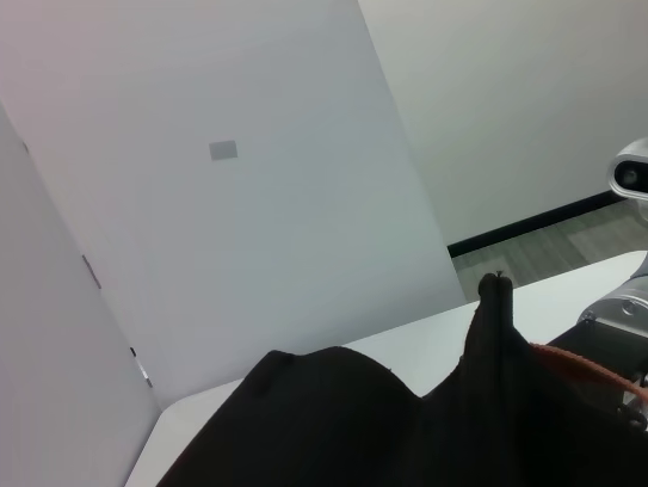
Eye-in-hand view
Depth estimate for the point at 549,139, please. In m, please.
Looks like 2.653 metres.

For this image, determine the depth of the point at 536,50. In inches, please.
Approximately 98.2 inches.

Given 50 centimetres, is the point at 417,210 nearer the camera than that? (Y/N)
N

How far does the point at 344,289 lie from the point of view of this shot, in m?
Its depth is about 0.879 metres.

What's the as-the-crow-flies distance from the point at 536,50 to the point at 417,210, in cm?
roughly 186.5 centimetres

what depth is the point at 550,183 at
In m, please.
2.740 metres from the camera.

